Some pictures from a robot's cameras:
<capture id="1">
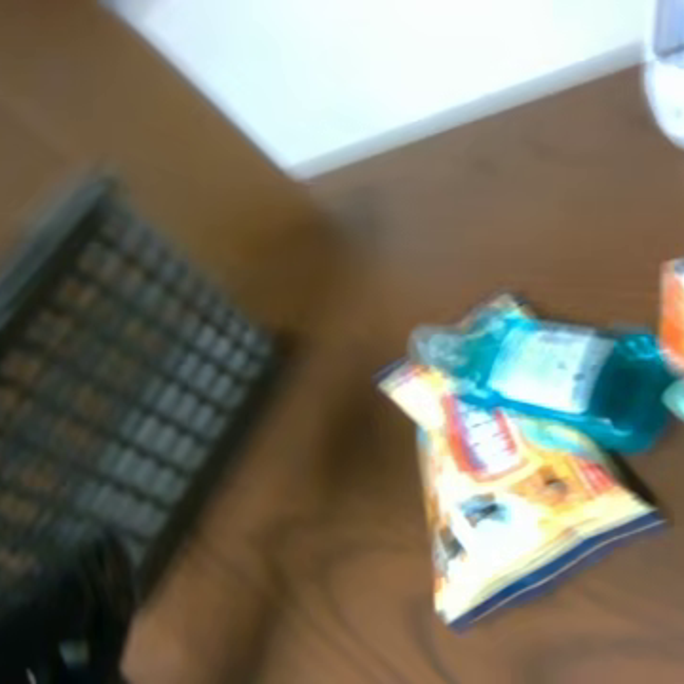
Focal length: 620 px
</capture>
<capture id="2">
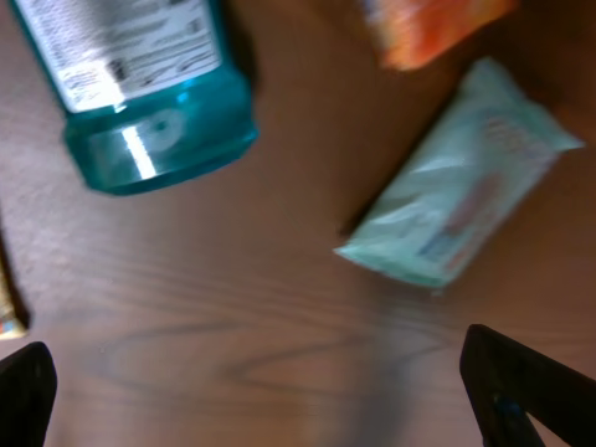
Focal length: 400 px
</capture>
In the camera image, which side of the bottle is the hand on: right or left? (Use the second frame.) right
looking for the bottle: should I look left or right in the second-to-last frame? right
